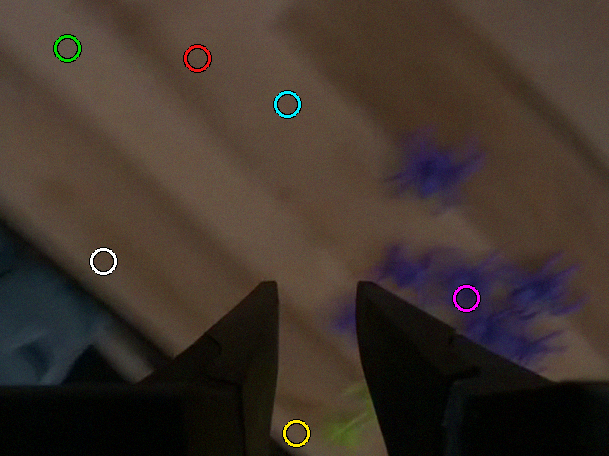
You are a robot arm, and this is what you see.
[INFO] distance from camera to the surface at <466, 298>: 6.6 inches
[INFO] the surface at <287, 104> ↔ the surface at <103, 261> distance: 5.5 inches
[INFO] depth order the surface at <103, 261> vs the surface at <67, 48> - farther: the surface at <103, 261>
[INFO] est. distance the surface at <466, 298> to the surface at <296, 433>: 5.7 inches
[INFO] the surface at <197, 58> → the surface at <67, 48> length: 2.3 inches
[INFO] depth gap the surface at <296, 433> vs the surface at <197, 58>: 4.0 inches
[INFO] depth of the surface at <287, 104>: 5.8 inches
